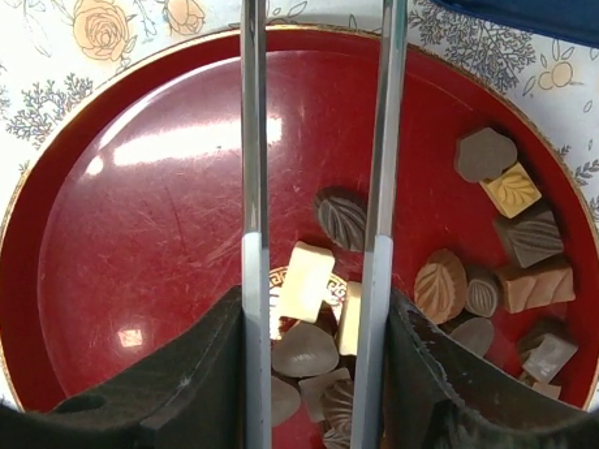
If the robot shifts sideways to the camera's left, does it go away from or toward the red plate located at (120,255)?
toward
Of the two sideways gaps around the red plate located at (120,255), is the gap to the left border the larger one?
no
